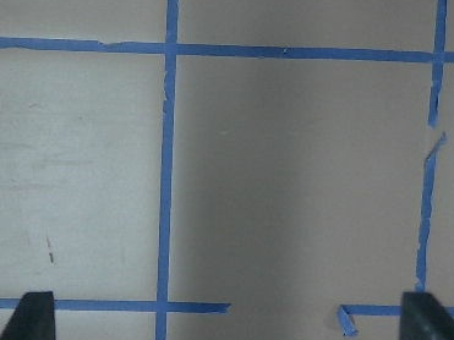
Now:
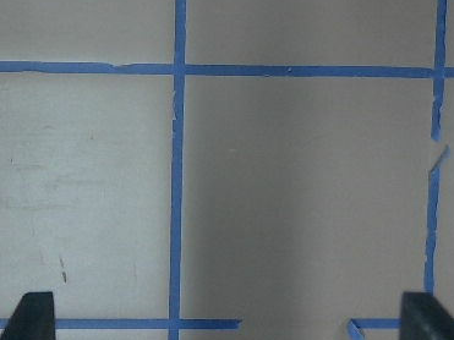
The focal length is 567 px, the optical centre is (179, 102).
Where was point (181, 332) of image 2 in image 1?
[169, 314]
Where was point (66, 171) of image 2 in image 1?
[54, 151]
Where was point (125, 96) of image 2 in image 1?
[115, 75]
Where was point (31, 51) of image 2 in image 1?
[18, 27]
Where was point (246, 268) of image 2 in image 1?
[236, 252]
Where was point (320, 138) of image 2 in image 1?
[314, 122]
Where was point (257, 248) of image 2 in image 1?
[247, 233]
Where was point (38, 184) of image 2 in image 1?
[25, 163]
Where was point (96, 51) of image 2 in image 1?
[85, 28]
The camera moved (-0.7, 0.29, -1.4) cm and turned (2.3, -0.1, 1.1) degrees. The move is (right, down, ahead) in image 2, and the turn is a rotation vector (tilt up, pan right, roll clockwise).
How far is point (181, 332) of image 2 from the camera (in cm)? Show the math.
Match in image 1: (169, 314)
Lens distortion: small
With the camera's turn undone = (169, 314) rotated by (-2.3, 0.1, -1.1) degrees = (174, 340)
Shift in y = 340 - 332 = 8 px, too small to triangulate
Estimated depth ~ 53.4 cm
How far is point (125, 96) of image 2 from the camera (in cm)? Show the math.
Match in image 1: (115, 75)
Lens distortion: small
With the camera's turn undone = (115, 75) rotated by (-2.3, 0.1, -1.1) degrees = (116, 99)
Shift in x = 116 - 125 = -9 px, too small to triangulate
Estimated depth ~ 52.0 cm
